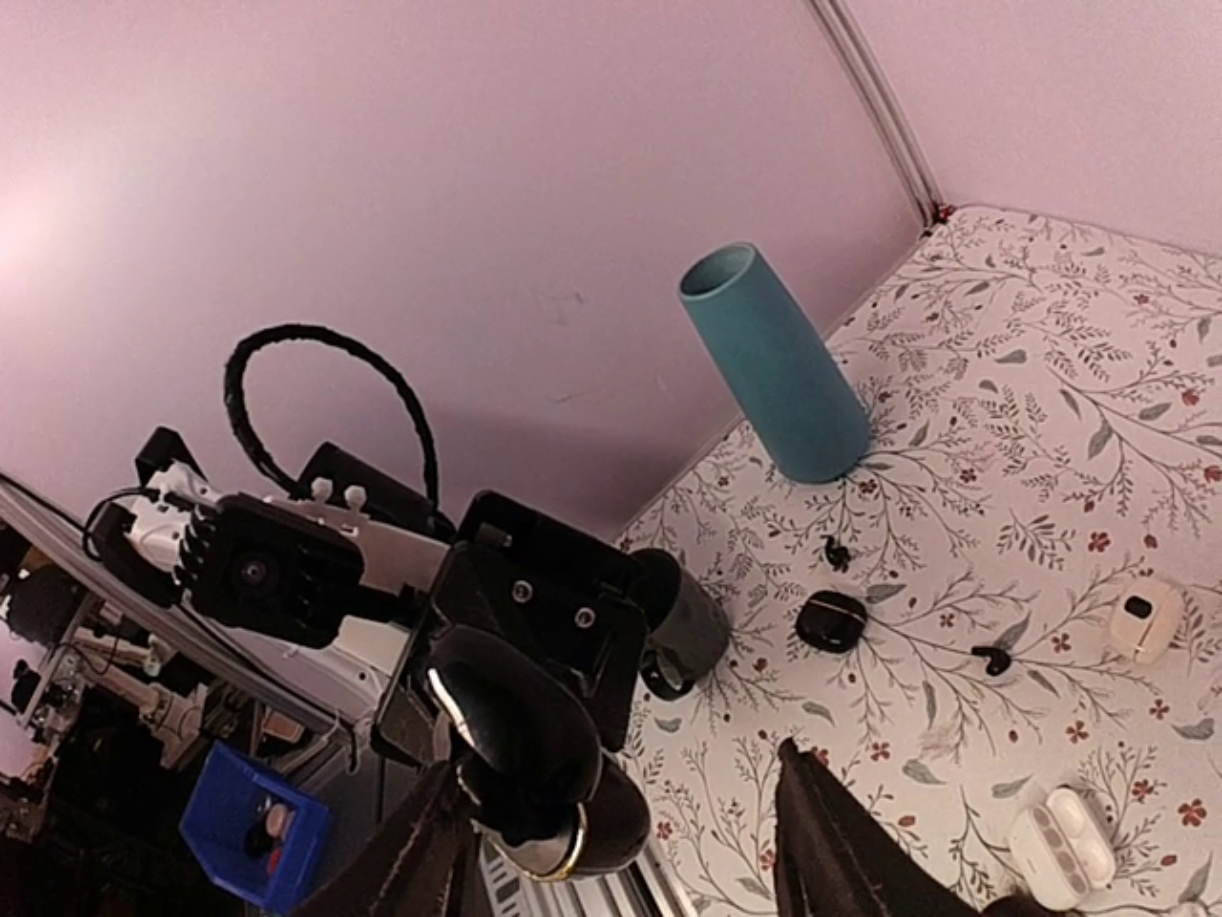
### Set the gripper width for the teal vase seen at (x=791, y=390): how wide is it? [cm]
8.5

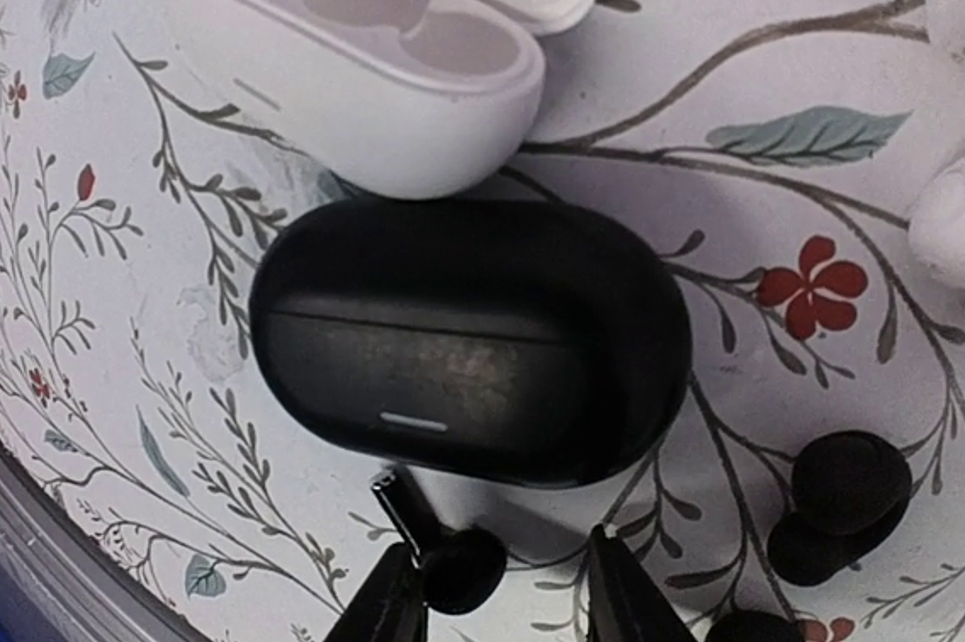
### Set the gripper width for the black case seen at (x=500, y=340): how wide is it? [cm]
3.6

